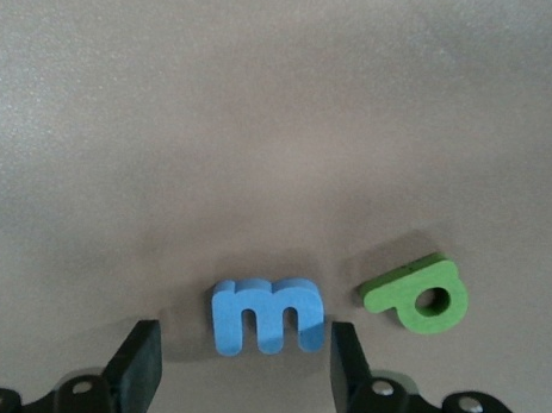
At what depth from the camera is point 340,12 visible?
0.136 meters

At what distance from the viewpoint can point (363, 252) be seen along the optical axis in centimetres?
15.6

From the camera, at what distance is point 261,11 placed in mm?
135

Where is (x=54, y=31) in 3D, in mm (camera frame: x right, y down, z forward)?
(-66, -52, 135)

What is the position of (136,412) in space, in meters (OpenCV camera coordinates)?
(-0.040, 0.059, 0.134)

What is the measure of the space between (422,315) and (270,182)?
0.220ft

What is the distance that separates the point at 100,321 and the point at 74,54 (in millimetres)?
89

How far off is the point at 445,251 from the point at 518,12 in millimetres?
78

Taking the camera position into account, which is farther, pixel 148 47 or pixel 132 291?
pixel 132 291

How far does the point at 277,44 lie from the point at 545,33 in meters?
0.082

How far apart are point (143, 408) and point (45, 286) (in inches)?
2.09

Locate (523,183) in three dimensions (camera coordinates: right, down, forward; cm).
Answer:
(8.1, -0.8, 15.1)

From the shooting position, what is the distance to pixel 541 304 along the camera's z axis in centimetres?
16.2

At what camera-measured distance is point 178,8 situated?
13.4cm

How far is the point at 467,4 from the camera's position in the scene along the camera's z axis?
5.34 inches

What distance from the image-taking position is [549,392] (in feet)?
0.563

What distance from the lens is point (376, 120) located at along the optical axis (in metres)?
0.144

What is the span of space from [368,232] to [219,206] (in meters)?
0.050

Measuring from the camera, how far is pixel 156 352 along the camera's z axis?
15.6 cm
